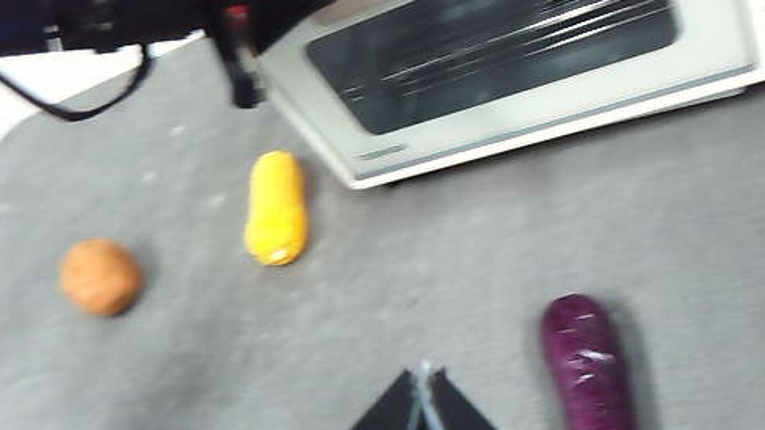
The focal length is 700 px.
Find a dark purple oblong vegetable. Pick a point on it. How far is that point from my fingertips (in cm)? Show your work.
Where the fingertips would meet: at (433, 418), depth ≈ 12.3 cm
Dark purple oblong vegetable: at (583, 353), depth ≈ 35.8 cm
Ahead = object depth - fingertip depth = 35.8 - 12.3 = 23.5 cm
Right of the fingertips ≈ 7.8 cm
Down from the fingertips ≈ 2.4 cm
Distance = √(ahead² + right² + down²) = √(23.5² + 7.8² + 2.4²) = 24.9 cm
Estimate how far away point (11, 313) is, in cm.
73.5
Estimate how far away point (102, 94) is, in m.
0.982
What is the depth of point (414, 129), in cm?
49.4
